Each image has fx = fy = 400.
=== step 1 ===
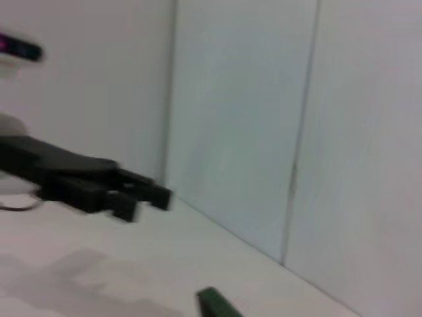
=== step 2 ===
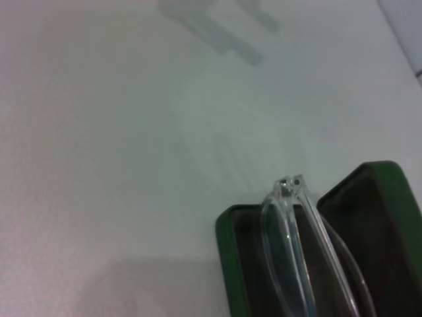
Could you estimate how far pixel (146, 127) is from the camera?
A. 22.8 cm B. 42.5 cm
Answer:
A.
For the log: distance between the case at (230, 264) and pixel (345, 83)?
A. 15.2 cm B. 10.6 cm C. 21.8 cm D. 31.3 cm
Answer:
C.
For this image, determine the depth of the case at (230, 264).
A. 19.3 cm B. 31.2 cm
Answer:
A.
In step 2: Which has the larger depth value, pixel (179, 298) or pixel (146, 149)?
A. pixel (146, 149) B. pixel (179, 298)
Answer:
A.
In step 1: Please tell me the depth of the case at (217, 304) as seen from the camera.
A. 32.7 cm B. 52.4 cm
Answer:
A.
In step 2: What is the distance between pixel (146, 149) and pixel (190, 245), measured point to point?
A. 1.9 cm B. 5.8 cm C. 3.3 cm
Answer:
B.
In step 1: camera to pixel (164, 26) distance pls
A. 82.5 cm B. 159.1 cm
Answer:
A.
